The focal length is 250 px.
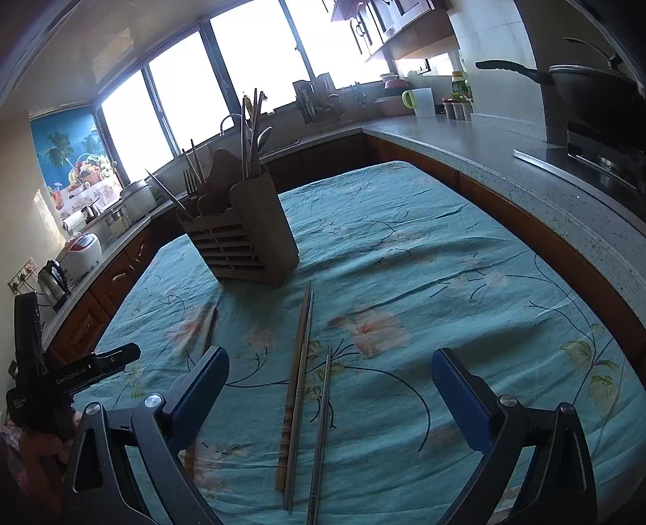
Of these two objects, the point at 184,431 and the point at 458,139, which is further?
the point at 458,139

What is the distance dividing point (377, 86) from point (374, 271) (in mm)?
1661

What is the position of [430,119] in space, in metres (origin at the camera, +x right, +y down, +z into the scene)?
(0.464, -0.716, 0.894)

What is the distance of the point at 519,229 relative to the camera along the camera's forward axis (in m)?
0.267

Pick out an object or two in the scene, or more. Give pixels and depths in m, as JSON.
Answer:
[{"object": "holder", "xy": [242, 234], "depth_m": 0.276}, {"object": "metal chopstick", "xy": [321, 424], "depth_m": 0.162}]

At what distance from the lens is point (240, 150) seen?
1.612 m

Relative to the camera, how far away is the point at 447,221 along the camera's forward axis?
315 mm

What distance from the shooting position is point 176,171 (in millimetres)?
1653

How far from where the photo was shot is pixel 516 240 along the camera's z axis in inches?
9.47

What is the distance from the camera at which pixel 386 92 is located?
1.305 m

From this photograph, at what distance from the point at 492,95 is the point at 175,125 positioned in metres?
2.279

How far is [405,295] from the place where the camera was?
9.38 inches

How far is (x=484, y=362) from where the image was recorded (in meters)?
0.155

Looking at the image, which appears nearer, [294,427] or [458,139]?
[294,427]

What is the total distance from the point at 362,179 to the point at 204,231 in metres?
0.388

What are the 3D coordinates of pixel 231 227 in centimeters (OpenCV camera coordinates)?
(-11.4, -5.9, 27.6)

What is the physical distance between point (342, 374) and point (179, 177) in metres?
2.144
